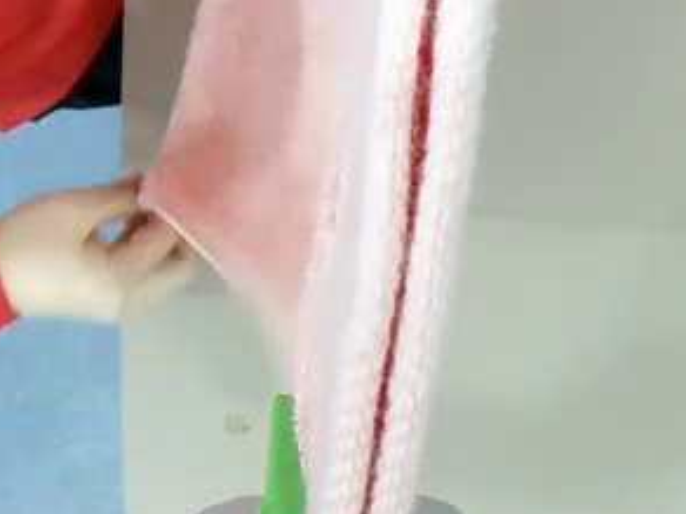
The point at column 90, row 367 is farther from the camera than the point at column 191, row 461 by 1164 millimetres.
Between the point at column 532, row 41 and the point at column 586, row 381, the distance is 220 millimetres.
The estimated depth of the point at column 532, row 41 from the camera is 493 millimetres.
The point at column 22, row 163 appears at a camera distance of 1732 millimetres.
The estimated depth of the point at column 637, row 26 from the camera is 470 millimetres.
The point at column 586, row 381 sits 537 millimetres from the camera.
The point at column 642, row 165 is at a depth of 490 millimetres.
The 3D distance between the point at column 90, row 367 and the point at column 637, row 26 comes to 1583 millimetres.
